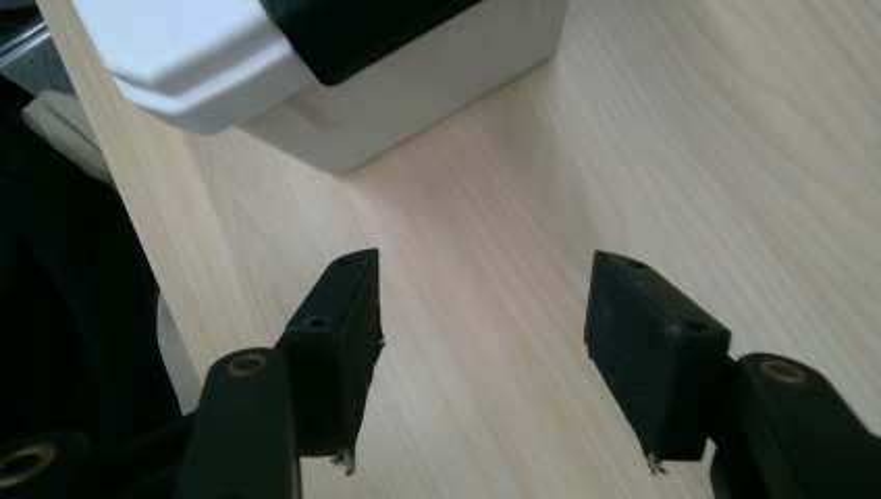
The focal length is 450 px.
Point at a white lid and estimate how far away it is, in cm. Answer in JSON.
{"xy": [202, 63], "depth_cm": 12.7}
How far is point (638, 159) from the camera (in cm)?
24.6
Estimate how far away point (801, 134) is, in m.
0.23
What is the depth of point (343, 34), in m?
0.13
